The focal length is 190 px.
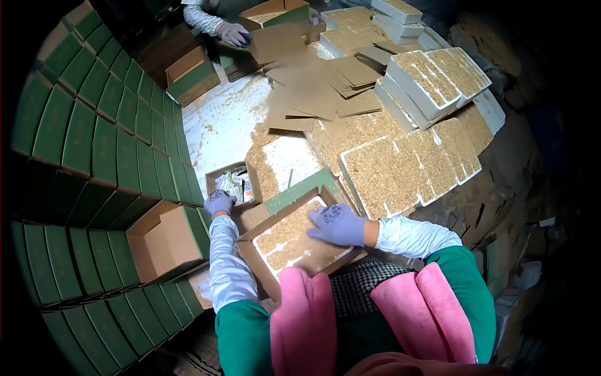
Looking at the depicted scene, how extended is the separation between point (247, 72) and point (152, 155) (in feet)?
2.106

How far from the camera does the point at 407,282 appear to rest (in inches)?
9.57

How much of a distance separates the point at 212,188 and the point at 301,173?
332mm

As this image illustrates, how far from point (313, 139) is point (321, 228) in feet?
1.177

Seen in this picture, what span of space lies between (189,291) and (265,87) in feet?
3.243

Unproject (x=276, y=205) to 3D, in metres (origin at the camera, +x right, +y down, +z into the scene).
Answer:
(-0.084, 0.077, 0.639)

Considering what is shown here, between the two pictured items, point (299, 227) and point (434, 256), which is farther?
point (299, 227)

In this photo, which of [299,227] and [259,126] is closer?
[299,227]

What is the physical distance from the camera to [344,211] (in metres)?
0.388

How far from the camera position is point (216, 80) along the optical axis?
840mm

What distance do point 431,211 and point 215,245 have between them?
5.605 feet

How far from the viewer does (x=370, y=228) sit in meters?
0.349

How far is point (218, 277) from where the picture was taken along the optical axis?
33.0 cm

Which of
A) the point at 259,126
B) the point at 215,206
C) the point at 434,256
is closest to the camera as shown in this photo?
the point at 434,256

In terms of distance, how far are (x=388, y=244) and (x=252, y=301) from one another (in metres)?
0.280

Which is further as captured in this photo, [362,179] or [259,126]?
[259,126]

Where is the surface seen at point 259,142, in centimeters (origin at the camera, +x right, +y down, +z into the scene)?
(-16.9, -16.3, 75.8)

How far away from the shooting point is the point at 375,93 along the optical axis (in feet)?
2.245

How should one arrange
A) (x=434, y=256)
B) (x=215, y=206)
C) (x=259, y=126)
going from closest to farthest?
1. (x=434, y=256)
2. (x=215, y=206)
3. (x=259, y=126)

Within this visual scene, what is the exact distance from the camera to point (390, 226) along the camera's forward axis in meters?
0.337

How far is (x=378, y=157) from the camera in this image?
1.835ft

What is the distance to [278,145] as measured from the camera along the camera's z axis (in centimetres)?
75.4

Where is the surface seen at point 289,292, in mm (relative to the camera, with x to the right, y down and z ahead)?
(-20, 177, 272)
